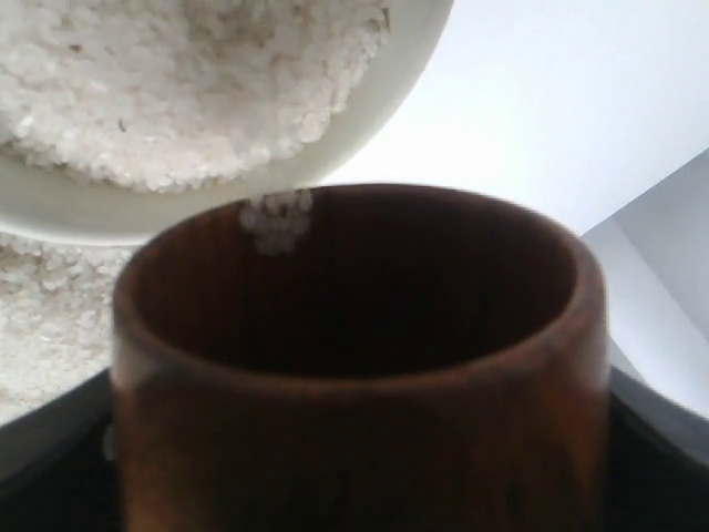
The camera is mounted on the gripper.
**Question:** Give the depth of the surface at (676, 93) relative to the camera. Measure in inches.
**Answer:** 14.4

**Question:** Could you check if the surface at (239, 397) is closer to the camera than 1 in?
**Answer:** No

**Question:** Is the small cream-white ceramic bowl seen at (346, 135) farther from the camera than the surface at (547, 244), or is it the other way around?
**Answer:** small cream-white ceramic bowl seen at (346, 135)

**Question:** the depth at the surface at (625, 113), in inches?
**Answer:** 13.9

